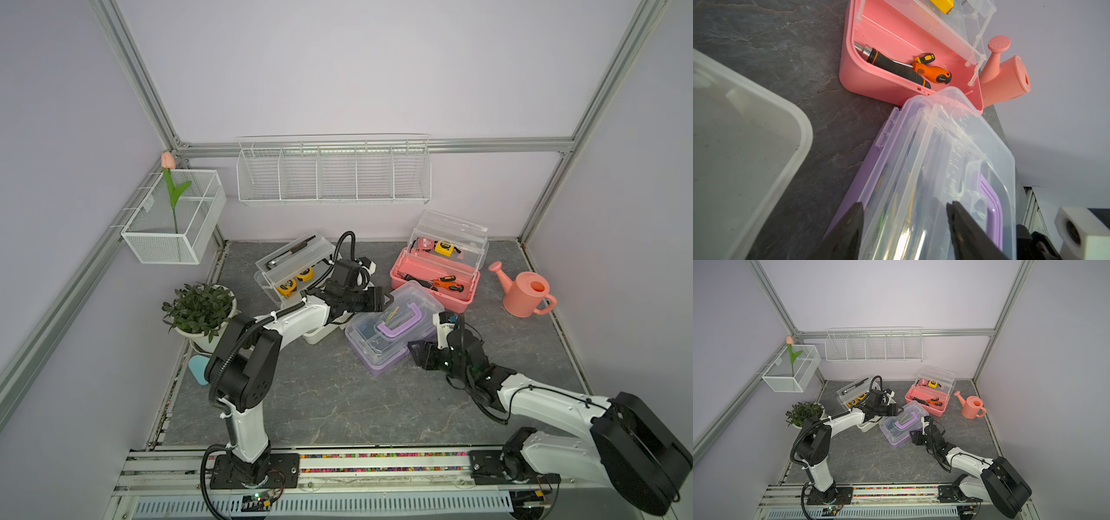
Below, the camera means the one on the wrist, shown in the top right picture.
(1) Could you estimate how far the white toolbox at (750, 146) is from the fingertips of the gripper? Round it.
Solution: 15 centimetres
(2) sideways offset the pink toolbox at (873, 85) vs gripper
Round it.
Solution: Left by 4 centimetres
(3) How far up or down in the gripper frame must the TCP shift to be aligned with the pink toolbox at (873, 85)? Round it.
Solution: Up by 5 centimetres
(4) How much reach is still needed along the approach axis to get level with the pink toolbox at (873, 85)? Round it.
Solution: 12 centimetres
